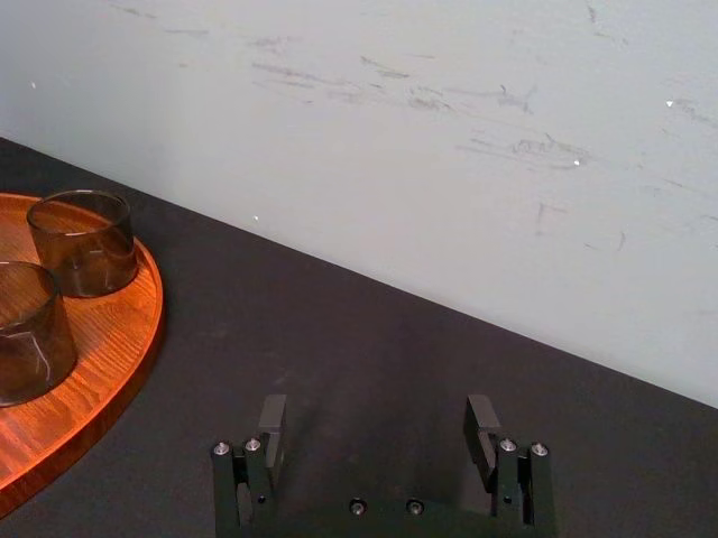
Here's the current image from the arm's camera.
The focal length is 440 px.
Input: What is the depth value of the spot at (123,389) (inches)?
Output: 10.5
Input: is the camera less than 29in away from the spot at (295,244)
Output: yes
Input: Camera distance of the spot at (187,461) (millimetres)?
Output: 252
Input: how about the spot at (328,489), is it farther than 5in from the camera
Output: yes
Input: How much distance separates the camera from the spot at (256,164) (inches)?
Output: 17.0
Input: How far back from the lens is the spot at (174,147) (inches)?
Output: 18.1
